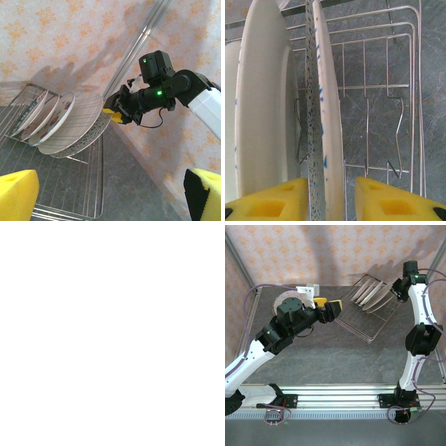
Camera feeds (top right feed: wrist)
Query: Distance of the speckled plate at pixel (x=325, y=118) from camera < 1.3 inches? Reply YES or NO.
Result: NO.
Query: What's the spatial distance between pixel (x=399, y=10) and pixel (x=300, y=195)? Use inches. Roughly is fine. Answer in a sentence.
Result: Pixel (x=399, y=10) and pixel (x=300, y=195) are 11 inches apart.
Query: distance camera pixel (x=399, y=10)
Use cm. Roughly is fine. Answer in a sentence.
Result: The z-distance from the camera to pixel (x=399, y=10) is 27 centimetres.
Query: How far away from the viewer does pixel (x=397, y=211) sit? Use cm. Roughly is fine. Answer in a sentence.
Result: The camera sees pixel (x=397, y=211) at a depth of 7 centimetres.
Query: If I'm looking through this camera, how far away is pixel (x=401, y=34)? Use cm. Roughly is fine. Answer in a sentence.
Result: Seen from the camera, pixel (x=401, y=34) lies at a depth of 27 centimetres.
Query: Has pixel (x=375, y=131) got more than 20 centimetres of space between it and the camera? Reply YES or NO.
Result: YES.
